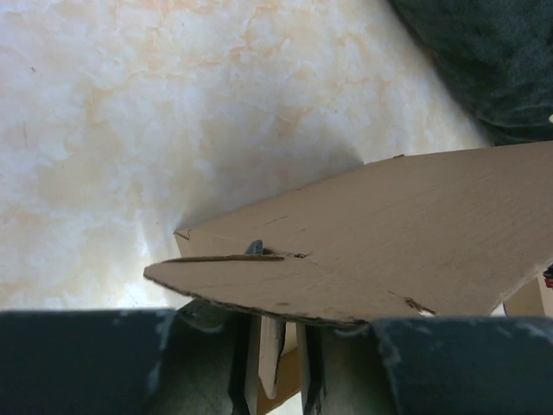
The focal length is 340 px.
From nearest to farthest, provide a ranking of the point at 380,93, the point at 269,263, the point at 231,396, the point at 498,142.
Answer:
the point at 231,396 < the point at 269,263 < the point at 380,93 < the point at 498,142

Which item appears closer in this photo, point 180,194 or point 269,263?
point 269,263

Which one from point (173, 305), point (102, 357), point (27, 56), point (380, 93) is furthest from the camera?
point (380, 93)

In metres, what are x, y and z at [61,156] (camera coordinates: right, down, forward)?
(-0.185, -0.043, 0.282)

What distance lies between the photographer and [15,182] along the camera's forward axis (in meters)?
0.267

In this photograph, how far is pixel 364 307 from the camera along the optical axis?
0.081 m

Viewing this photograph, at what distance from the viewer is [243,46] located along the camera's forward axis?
1.176 feet

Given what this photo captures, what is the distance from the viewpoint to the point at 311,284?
98mm

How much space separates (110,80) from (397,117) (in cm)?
36.1

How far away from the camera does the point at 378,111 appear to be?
1.492 feet

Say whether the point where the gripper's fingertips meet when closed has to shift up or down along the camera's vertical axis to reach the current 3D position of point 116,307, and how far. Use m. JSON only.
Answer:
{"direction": "down", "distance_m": 0.071}

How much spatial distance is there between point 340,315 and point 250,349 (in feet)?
0.086

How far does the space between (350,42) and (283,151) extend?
0.575 ft

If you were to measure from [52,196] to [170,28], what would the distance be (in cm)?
18.9

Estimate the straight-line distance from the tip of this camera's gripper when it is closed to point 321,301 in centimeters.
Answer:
6.5

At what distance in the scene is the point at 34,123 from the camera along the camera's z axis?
0.272m

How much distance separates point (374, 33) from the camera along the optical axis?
0.449 meters

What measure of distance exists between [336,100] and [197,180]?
0.203m

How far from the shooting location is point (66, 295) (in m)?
0.286

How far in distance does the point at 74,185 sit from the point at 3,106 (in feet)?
0.253

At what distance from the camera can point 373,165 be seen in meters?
0.408

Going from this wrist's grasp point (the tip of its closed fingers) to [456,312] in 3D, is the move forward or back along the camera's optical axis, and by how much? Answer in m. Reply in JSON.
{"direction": "back", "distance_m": 0.059}

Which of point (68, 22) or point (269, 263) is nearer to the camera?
point (269, 263)

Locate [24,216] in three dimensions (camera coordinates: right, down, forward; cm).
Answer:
(-20.8, 0.7, 27.0)

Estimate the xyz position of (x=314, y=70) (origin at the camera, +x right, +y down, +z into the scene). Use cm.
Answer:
(4.0, -16.5, 40.3)

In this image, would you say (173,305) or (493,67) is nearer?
(173,305)

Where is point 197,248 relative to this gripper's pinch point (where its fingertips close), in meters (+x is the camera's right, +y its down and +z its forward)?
(-0.069, 0.014, 0.125)
